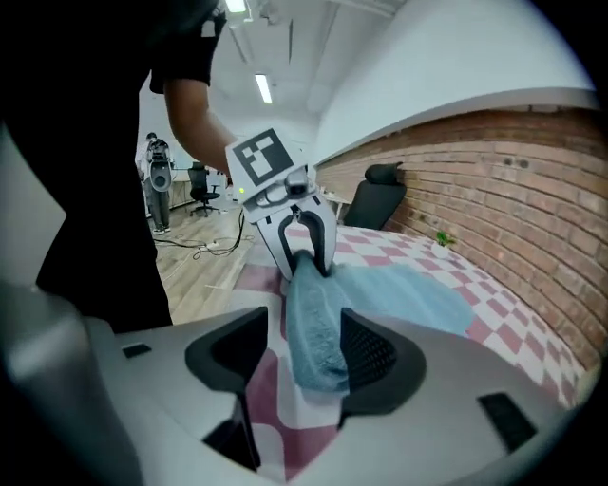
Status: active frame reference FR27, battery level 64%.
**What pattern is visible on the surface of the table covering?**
The table covering has a checkered pattern.

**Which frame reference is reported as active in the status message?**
FR27

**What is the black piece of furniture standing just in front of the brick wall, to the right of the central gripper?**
An office chair

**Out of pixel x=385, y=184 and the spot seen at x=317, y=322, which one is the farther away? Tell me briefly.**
Pixel x=385, y=184 lies farther out.

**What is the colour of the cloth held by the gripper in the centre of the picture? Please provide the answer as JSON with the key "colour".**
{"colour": "blue"}

